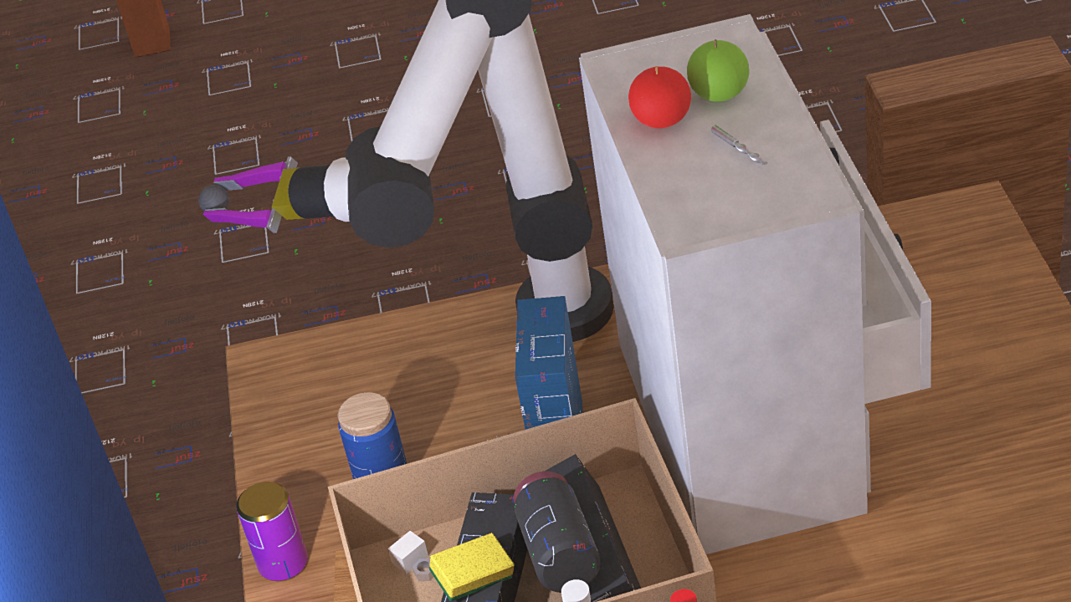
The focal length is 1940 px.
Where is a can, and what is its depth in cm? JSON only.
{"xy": [272, 531], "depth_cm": 239.5}
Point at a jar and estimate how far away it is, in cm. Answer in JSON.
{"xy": [370, 435], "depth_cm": 246.2}
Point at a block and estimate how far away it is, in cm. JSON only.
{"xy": [407, 552], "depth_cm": 242.5}
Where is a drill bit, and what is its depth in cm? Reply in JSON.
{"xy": [736, 144], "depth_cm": 219.6}
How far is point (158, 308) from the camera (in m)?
4.331
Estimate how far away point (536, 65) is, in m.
2.455
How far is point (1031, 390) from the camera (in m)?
2.533
